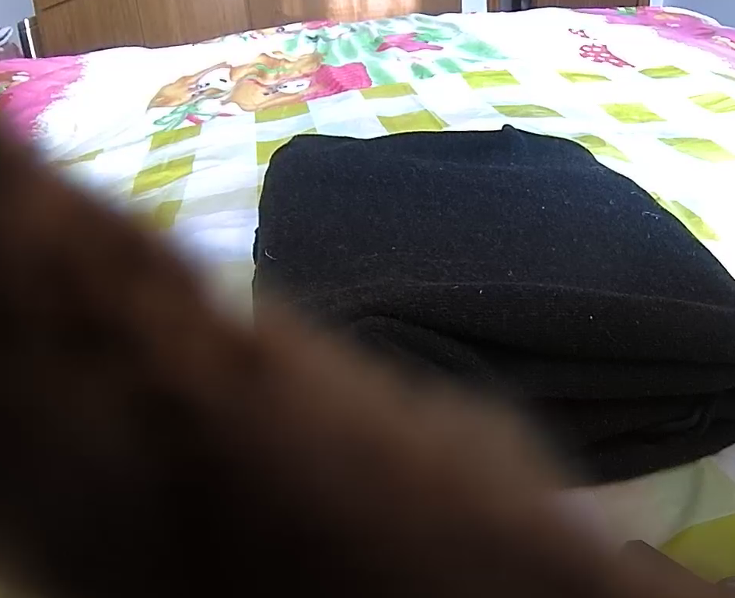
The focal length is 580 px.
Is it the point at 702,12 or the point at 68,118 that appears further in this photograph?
the point at 702,12

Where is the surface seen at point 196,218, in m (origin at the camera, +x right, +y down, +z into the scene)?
(-0.115, -0.057, 0.381)

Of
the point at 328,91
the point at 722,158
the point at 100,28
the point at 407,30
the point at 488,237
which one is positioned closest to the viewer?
the point at 488,237

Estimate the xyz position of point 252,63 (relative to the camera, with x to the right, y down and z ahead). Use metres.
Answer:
(-0.175, -0.356, 0.815)

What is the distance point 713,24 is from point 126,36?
2029 mm

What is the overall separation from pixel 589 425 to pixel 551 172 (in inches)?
6.40

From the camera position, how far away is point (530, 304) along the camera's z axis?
0.172 m

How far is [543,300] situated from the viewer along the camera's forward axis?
0.568 ft

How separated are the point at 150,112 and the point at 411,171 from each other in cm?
54.5

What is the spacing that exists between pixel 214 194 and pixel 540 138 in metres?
0.231

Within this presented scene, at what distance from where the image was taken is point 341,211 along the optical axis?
24.7 cm

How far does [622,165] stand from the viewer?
39.6 centimetres

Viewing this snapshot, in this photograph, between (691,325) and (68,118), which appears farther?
(68,118)

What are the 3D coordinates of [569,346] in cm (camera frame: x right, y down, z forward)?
(6.2, 1.4, 17.2)

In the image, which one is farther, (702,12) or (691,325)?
(702,12)

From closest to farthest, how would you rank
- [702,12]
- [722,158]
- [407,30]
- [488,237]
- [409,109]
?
1. [488,237]
2. [722,158]
3. [409,109]
4. [407,30]
5. [702,12]

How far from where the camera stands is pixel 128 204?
0.437 meters

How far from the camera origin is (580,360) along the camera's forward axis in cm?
17.4

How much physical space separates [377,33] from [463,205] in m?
0.742

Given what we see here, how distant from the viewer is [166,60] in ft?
3.241

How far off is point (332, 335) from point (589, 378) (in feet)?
0.266

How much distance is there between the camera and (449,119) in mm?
502

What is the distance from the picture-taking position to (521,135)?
36.1 cm
